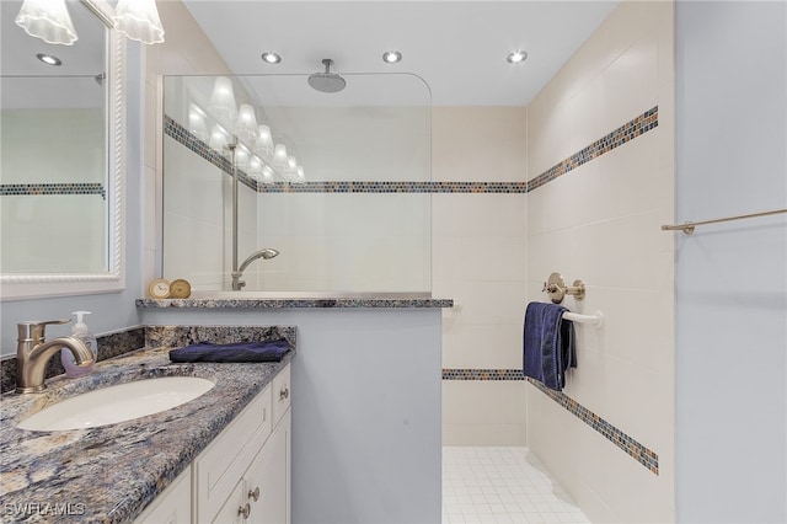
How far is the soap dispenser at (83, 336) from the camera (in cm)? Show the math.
Opposite edges: (79, 310), (78, 377)
True size ≈ 17.8 cm
Size in pixels = √((79 - 78)² + (377 - 310)²) = 67 px
Focal length ≈ 370 px
Distance from the camera = focal length × true size / size in pixels = 370 × 17.8 / 67 = 98.3 cm
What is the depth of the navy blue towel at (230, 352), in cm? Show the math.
Opposite edges: (168, 354), (291, 350)
True size ≈ 39.9 cm
Size in pixels = √((291 - 168)² + (354 - 350)²) = 123 px
Distance from the camera = focal length × true size / size in pixels = 370 × 39.9 / 123 = 120.0 cm
